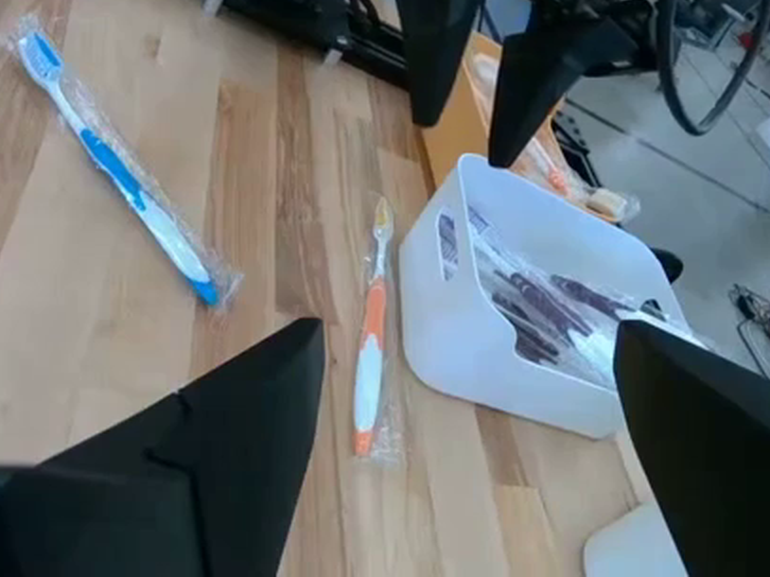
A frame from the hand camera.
<question>I'd like to know the vertical offset, gripper frame, from my fingers' line to the orange-and-white toothbrush at (367, 381). Measure in meters. Just the number. Count down as positive.</question>
<answer>+0.136</answer>
<question>How far are the fingers' ends from the white bin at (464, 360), in meters? Just the number.</question>
<answer>0.245</answer>
<question>Compute the lateral displacement of the blue toothbrush at (40, 57) from the center of the fingertips. Measure in meters. Just the number. Use signs: + is right.</question>
<answer>-0.215</answer>
<question>How big a vertical shift, in the tool frame, aims the gripper at the blue toothbrush at (40, 57), in meters? Just the number. Positive means down.</question>
<answer>-0.032</answer>
<question>Tell me how much farther the gripper must advance to line up with the orange-and-white toothbrush at (367, 381). Measure in meters. Just the number.</question>
<answer>0.194</answer>
<question>Does the end effector have to travel left to line up with the orange-and-white toothbrush at (367, 381)? Yes or no?</question>
<answer>yes</answer>
